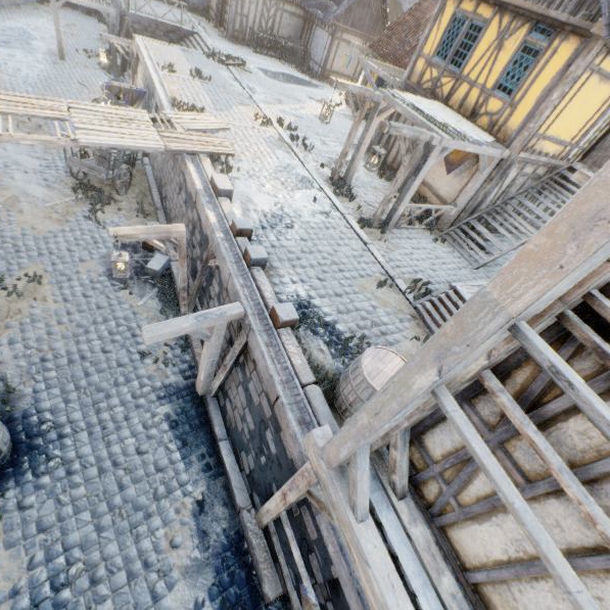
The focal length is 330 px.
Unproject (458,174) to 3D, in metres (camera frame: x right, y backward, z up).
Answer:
(5.37, -11.50, 4.60)

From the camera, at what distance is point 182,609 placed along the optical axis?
5.44m

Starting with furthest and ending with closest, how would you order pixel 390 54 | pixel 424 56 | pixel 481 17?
1. pixel 390 54
2. pixel 424 56
3. pixel 481 17

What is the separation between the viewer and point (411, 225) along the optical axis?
11.4m

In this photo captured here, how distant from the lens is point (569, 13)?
8.18 metres

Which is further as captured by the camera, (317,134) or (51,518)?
(317,134)

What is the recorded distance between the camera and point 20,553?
546cm

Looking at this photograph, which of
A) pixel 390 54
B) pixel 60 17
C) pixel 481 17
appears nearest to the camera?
pixel 481 17

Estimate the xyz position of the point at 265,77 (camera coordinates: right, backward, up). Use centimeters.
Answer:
(-225, -1815, 1282)

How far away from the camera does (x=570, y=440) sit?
257 cm

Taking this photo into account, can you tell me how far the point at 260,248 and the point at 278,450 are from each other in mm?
4073

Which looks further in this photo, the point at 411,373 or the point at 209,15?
the point at 209,15

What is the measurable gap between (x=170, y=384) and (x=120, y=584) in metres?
3.88

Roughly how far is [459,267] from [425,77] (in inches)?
294

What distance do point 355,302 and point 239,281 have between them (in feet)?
8.84

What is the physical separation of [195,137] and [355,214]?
5.54 meters

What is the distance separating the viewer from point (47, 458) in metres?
6.50

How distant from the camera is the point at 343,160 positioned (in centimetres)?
1116

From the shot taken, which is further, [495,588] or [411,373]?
[495,588]

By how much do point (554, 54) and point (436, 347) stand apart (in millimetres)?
11098

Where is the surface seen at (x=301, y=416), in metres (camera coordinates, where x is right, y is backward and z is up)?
(-0.05, -5.28, -1.79)

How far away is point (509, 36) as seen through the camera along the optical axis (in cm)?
960

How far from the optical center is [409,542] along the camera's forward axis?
12.0ft
